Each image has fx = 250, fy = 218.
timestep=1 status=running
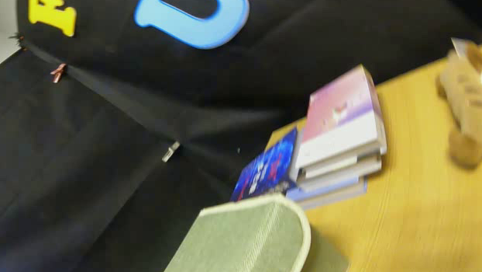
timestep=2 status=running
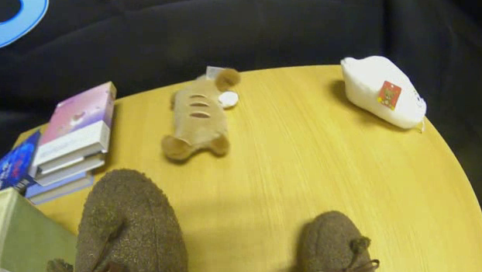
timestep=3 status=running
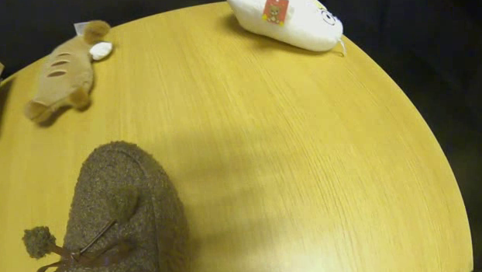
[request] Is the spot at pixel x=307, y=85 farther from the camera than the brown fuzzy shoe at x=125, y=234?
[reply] Yes.
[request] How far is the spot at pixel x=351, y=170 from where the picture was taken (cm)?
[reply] Its depth is about 26.9 cm.
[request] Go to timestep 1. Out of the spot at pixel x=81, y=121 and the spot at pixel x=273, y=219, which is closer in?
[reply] Should be the spot at pixel x=273, y=219.
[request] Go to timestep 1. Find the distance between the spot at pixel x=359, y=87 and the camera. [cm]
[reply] Maybe 46.0 cm.
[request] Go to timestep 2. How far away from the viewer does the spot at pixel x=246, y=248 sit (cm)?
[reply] It's about 31.1 cm away.
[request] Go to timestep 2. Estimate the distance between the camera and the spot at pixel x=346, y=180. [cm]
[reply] Roughly 38.6 cm from the viewpoint.
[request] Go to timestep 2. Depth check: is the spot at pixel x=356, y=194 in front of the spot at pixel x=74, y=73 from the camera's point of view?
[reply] Yes.
